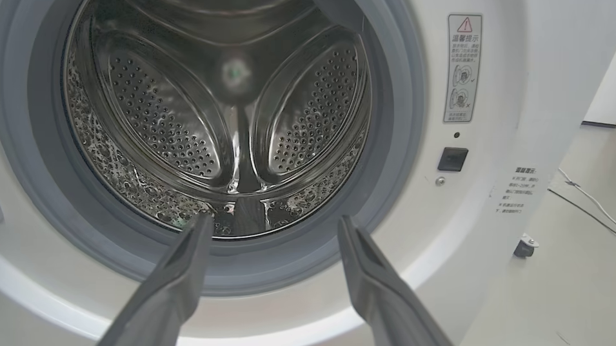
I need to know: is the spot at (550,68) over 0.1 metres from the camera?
Yes.
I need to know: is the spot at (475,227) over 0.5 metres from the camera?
No.
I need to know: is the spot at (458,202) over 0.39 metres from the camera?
No.
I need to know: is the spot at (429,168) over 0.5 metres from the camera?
No.
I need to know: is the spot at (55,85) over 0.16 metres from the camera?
Yes.
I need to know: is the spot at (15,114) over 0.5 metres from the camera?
No.
